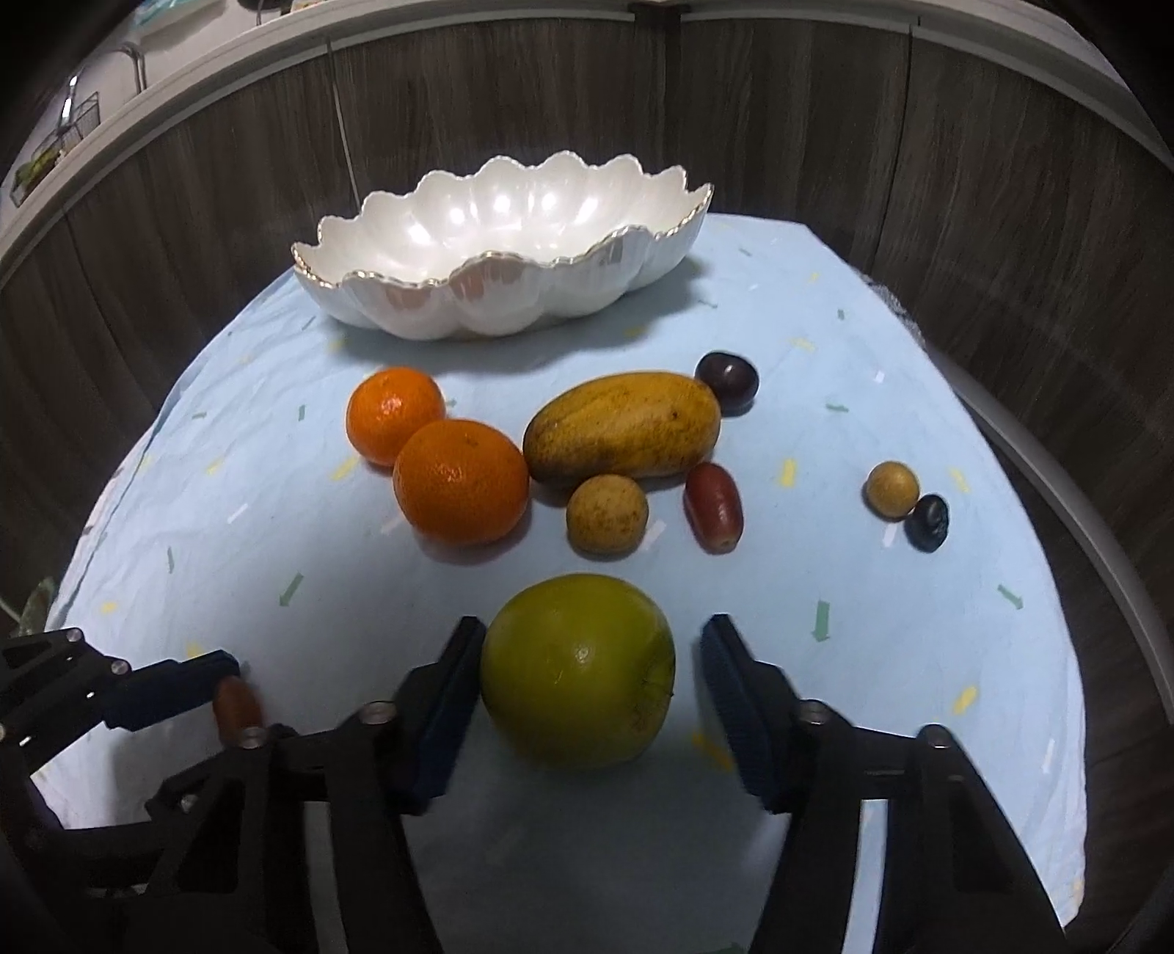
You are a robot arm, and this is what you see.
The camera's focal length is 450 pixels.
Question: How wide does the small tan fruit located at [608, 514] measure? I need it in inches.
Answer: Roughly 1.1 inches.

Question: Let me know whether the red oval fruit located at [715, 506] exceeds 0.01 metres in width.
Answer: yes

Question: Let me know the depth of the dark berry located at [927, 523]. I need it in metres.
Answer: The dark berry located at [927, 523] sits about 0.139 metres away.

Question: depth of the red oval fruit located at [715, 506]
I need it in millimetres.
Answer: The depth is 148 millimetres.

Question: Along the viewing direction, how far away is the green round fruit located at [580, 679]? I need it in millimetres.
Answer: 85 millimetres or so.

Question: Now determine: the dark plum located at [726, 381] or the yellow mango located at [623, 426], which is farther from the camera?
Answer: The dark plum is further.

